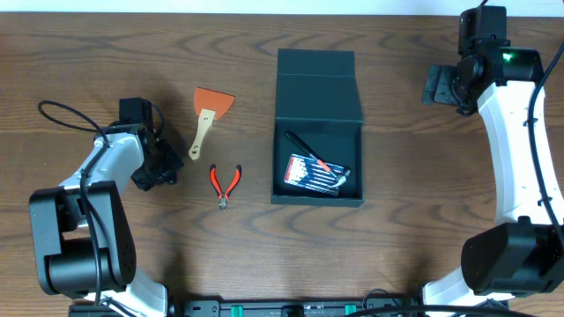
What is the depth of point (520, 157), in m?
0.46
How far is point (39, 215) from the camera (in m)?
0.45
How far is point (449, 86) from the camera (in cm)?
69.1
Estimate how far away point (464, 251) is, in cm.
51.8
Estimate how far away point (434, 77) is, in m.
0.72
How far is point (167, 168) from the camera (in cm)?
82.9
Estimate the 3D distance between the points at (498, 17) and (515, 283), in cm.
35.7
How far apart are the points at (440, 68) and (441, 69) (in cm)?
0.2
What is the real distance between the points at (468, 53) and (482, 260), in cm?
29.7
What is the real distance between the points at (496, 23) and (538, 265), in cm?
32.7
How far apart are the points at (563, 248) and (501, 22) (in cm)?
31.2
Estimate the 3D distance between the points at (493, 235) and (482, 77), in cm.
20.4
